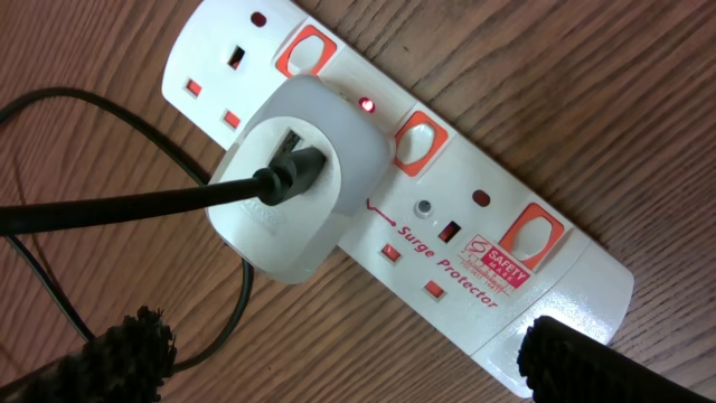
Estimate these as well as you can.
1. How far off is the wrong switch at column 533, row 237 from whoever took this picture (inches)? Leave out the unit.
5.2
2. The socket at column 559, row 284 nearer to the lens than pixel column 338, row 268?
Yes.
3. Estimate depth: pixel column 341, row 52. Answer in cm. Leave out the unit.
13.9
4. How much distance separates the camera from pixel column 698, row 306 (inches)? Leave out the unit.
5.6
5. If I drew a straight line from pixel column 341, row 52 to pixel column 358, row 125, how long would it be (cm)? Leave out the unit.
4.6
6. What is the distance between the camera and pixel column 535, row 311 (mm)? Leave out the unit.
134
